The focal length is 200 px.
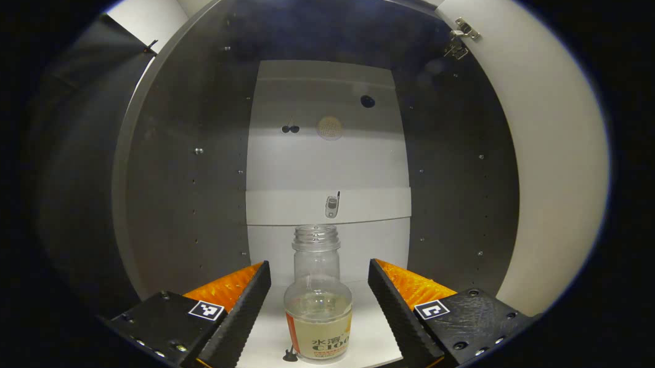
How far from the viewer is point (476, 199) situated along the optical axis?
0.703 ft

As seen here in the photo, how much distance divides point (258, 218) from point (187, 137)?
230 millimetres

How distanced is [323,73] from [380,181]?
0.994ft

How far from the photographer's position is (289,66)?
14.71 inches

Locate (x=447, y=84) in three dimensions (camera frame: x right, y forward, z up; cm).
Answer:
(19.6, 23.8, 18.1)

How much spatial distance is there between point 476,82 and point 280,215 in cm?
39.7

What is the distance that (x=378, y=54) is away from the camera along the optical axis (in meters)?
0.343

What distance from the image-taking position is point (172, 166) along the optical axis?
0.374 feet

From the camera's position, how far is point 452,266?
248mm

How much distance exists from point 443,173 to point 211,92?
0.353 metres

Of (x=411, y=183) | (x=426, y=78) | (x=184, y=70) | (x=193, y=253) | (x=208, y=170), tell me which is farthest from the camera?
(x=411, y=183)

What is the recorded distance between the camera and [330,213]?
0.354m

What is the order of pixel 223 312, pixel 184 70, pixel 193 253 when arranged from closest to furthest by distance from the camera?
1. pixel 223 312
2. pixel 184 70
3. pixel 193 253

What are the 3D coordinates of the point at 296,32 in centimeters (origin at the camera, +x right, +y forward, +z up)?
(-5.8, 26.4, 32.3)

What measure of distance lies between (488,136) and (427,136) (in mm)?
143

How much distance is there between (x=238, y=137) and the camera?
0.282 metres

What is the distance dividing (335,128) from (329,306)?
34.2 centimetres

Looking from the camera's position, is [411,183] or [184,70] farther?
[411,183]

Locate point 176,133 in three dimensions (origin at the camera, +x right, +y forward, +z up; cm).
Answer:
(-11.7, 11.5, 4.3)

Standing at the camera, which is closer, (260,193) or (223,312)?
(223,312)

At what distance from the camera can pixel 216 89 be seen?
177 millimetres

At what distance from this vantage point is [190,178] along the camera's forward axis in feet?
0.470

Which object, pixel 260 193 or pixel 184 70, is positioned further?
pixel 260 193
